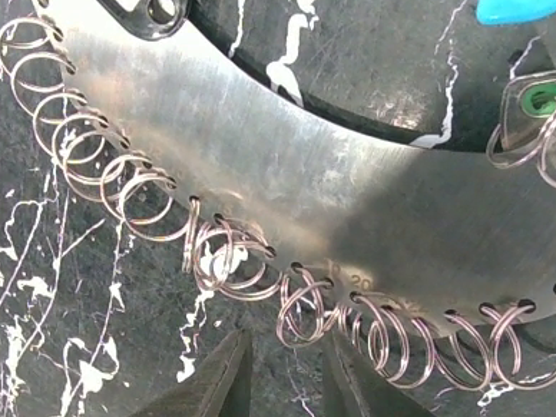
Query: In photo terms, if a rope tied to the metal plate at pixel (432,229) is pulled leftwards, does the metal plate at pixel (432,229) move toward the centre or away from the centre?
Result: toward the centre
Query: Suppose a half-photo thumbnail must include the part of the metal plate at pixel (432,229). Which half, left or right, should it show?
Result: right
